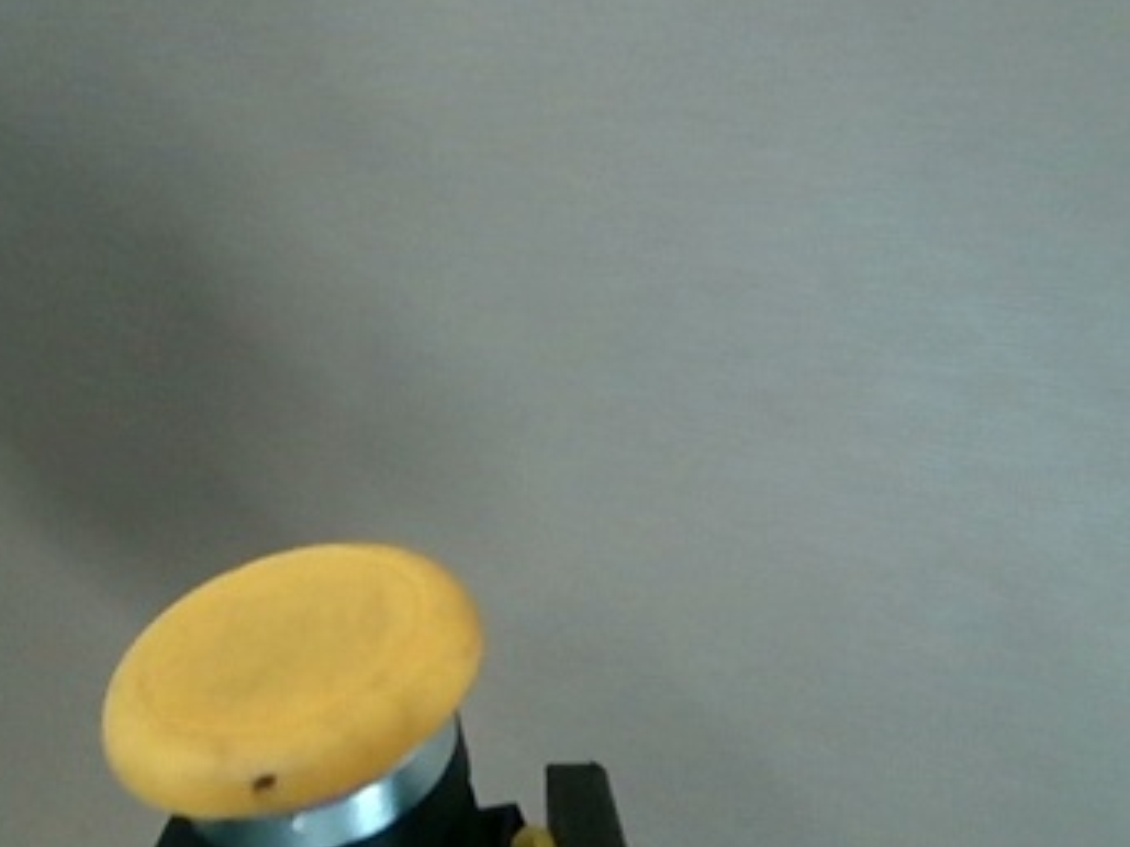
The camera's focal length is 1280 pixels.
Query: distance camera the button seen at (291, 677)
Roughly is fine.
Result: 13 centimetres
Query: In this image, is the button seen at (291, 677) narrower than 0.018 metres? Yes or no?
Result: no
